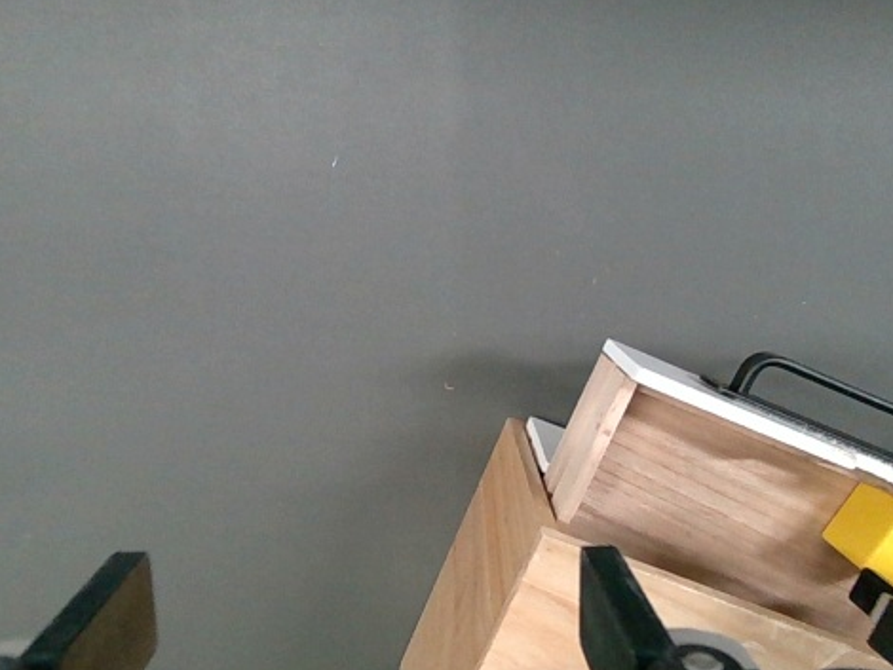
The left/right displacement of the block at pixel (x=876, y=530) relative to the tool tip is 30.0 centimetres to the right.
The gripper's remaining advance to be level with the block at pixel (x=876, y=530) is 28.9 centimetres.
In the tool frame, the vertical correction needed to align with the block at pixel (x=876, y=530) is 9.6 centimetres down.
